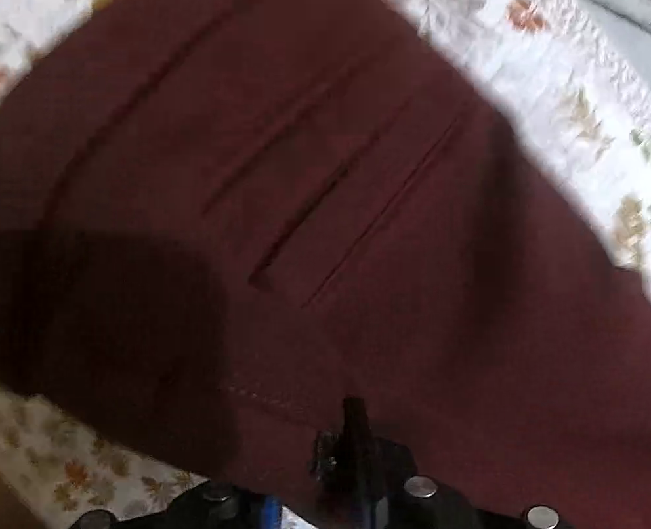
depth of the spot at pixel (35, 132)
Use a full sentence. The spot at pixel (35, 132) appears at a camera distance of 12 centimetres.
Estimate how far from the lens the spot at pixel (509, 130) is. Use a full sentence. Seen from the camera, the spot at pixel (509, 130) lies at a depth of 22 centimetres.
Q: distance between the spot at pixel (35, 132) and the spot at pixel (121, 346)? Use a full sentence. As the crow flies, the spot at pixel (35, 132) to the spot at pixel (121, 346) is 9 centimetres.
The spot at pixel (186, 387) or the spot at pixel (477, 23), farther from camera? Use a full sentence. Looking at the spot at pixel (186, 387) and the spot at pixel (477, 23), the one further back is the spot at pixel (477, 23).
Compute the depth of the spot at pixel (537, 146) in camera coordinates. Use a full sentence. The camera depth at the spot at pixel (537, 146) is 23 centimetres.
